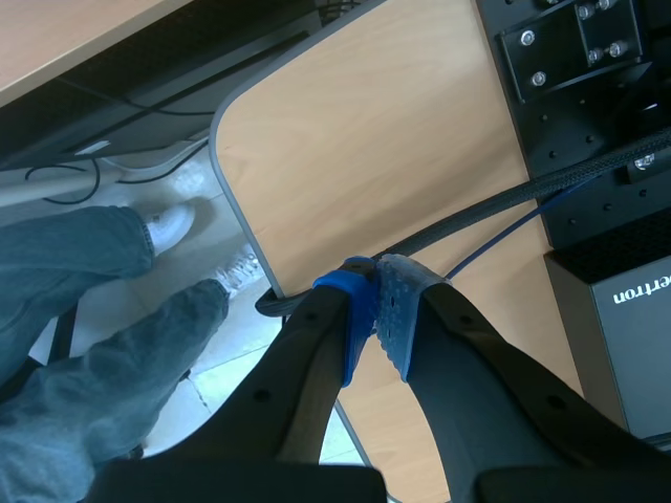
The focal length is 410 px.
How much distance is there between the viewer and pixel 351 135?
1.096 feet

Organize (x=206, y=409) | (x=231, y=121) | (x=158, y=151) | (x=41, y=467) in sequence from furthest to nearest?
(x=206, y=409)
(x=158, y=151)
(x=41, y=467)
(x=231, y=121)

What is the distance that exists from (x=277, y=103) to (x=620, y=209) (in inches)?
11.53

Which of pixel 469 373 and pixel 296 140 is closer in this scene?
pixel 469 373

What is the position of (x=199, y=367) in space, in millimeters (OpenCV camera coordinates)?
(-408, 317, 1210)

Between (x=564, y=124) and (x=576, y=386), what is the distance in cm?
24.2

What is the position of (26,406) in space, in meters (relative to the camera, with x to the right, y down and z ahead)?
(-0.527, 0.248, 0.690)

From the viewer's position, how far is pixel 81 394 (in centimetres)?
70.7

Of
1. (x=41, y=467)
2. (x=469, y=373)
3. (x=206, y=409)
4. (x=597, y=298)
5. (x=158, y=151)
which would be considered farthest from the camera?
(x=206, y=409)

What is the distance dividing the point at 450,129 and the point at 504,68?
0.058 m

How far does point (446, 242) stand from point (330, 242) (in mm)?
100

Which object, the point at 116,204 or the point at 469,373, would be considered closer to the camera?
the point at 469,373

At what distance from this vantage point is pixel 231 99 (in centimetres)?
33.4

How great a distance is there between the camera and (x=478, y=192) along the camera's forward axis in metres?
0.343

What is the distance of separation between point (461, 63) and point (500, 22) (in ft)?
0.122

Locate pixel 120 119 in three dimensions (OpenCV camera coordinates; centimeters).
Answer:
(-30.0, -19.2, 56.1)

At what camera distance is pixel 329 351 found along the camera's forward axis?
0.091 metres

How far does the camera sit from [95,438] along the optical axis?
69.6 centimetres

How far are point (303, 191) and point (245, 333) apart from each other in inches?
35.18

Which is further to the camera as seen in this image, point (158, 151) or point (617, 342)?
point (158, 151)

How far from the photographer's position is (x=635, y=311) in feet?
0.953

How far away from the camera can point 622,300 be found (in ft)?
0.945

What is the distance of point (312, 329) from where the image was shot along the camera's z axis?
8.8 centimetres
